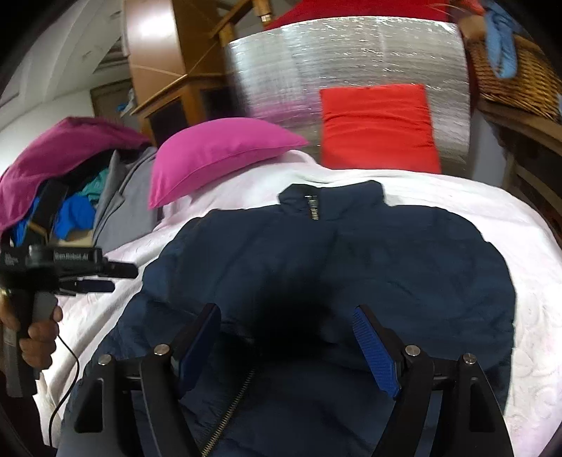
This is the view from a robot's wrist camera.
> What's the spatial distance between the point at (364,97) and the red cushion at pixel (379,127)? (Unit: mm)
About 146mm.
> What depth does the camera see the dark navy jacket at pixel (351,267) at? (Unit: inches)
About 8in.
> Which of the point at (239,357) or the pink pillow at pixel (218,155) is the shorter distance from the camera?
The point at (239,357).
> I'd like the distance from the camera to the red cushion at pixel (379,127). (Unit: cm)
About 55cm.
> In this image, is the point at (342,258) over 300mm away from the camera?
No.
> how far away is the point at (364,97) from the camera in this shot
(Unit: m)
About 0.58m.
